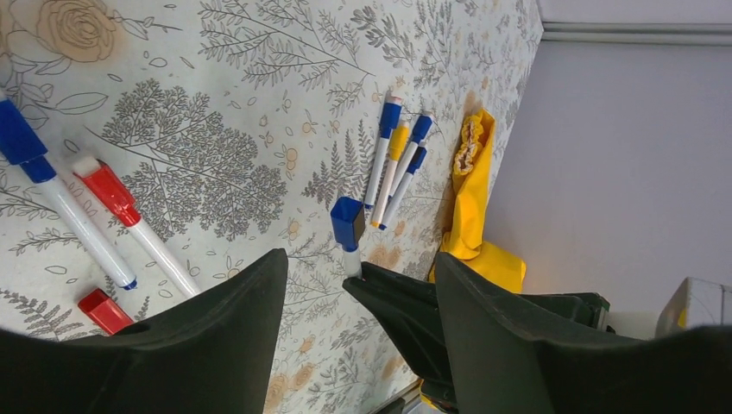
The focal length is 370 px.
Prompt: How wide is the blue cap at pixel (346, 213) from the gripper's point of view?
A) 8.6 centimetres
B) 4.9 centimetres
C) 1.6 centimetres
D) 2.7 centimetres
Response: C)

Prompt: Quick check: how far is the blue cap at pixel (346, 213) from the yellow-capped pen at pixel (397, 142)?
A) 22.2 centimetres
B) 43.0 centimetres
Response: A)

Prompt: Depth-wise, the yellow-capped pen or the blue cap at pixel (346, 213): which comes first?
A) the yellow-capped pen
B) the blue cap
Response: B)

